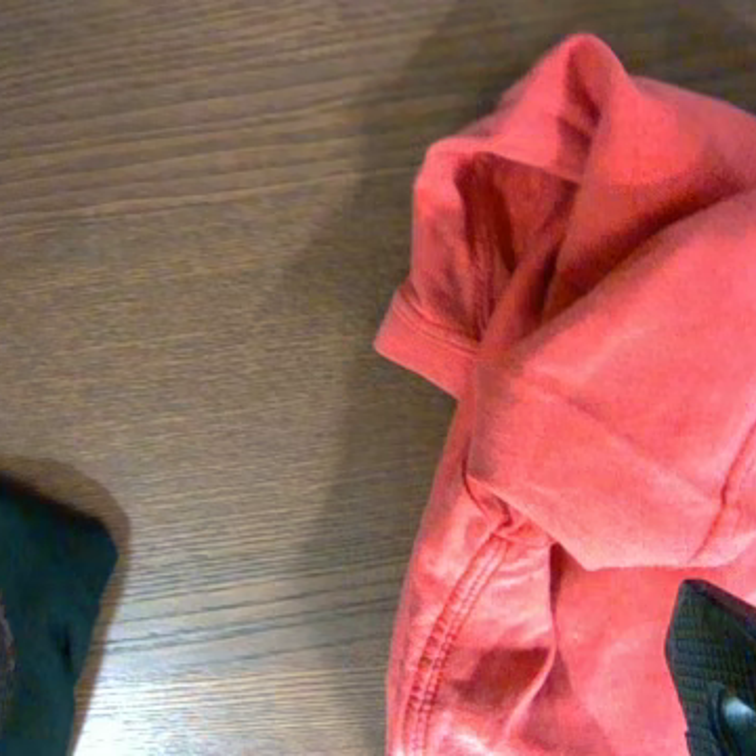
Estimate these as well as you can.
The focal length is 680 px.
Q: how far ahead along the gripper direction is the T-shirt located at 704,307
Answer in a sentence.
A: Only counting the approach direction, the T-shirt located at 704,307 is forward of the fingertip plane by 89 millimetres.
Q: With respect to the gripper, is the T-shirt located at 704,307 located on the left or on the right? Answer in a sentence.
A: To center on the T-shirt located at 704,307, the arm must translate right.
